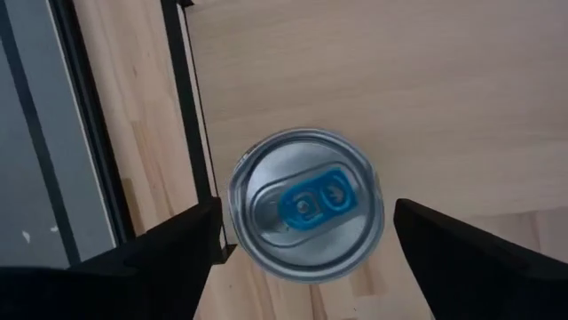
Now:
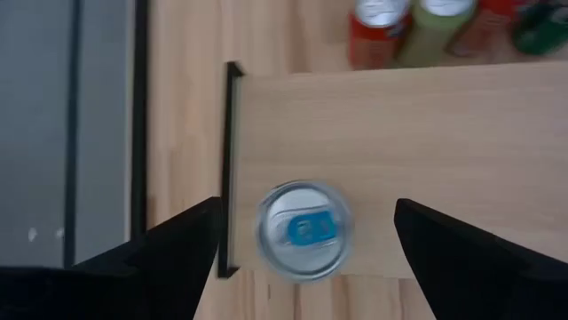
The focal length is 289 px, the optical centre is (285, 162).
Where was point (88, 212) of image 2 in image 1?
[61, 209]
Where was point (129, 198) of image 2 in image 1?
[100, 186]
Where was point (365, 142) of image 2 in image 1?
[361, 65]
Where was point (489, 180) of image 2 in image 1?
[524, 84]
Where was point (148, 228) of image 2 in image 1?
[131, 213]
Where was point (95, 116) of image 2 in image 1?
[34, 99]
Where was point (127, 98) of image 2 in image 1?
[64, 69]
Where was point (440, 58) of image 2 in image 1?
out of view
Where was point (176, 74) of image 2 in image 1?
[115, 28]
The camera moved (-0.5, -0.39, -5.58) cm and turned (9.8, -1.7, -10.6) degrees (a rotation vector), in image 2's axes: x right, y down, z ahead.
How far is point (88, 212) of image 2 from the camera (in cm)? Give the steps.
In image 1: (61, 209)
Lens distortion: small
Without the rotation = (61, 209) rotated by (-9.8, 1.7, 10.6) degrees = (59, 217)
Disparity in x = 59 − 88 = -29 px
Pixels from centre = 59 − 285 = -226 px
Depth = (focal length × move right − pixels from centre × move ahead) / disparity = (289 × (-0.5) − (-226) × (-5.58)) / (-29) = (-144.5 − 1261.08) / (-29) = -1405.58 / (-29) = 48.5 cm
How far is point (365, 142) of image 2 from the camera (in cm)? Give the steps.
In image 1: (361, 65)
Lens distortion: small
Without the rotation = (361, 65) rotated by (-9.8, 1.7, 10.6) degrees = (379, 132)
Disparity in x = 379 − 365 = 14 px
Pixels from centre = 379 − 285 = 94 px
Depth = (focal length × move right − pixels from centre × move ahead) / disparity = (289 × (-0.5) − 94 × (-5.58)) / 14 = (-144.5 − (-524.52)) / 14 = 380.02 / 14 = 27.1 cm
